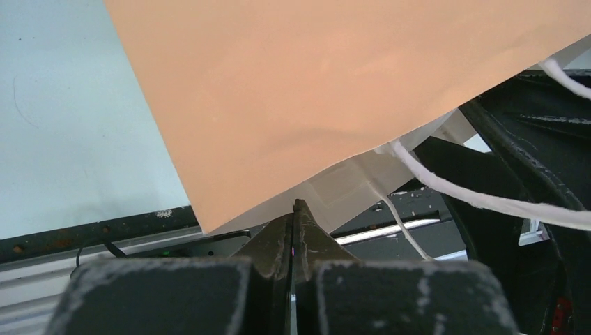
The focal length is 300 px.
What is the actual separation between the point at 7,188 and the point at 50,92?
0.108 m

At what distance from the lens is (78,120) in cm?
29.8

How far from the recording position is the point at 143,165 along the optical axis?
0.325m

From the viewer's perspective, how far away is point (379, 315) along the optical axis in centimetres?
3.0

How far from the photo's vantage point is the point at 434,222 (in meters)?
0.441

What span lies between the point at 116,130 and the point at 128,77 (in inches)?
2.23

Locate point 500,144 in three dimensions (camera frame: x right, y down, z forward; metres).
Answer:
(0.085, -0.010, 0.125)

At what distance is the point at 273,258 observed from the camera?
2.99 inches

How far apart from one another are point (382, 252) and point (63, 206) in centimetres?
39.8

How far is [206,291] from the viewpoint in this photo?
3.1 centimetres

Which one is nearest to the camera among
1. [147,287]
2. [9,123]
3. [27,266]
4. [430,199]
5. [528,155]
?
[147,287]

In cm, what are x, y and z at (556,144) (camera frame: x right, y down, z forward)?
(10.3, -0.9, 11.8)

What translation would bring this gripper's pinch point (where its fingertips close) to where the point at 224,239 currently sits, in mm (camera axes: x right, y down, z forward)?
(-87, 69, 216)

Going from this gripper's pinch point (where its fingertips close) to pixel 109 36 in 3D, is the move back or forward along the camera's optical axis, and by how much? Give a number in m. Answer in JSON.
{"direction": "forward", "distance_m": 0.137}

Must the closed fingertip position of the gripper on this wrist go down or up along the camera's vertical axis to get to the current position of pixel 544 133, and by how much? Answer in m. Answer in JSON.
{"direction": "up", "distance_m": 0.032}

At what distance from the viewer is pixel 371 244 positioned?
0.422m

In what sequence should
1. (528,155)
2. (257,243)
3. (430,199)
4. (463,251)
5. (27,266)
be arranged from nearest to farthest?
(257,243)
(528,155)
(27,266)
(430,199)
(463,251)

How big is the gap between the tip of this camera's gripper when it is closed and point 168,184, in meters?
0.236

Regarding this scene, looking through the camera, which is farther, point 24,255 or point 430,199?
point 430,199

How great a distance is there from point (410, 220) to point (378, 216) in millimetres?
55

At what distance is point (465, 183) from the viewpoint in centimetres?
19.7

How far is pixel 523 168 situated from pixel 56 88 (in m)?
0.372

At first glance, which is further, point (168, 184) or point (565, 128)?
point (168, 184)

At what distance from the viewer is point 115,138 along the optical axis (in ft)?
1.020

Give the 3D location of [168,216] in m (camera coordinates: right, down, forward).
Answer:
(-0.153, 0.056, 0.354)

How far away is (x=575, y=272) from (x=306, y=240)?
0.098 meters

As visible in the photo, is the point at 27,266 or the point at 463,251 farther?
the point at 463,251
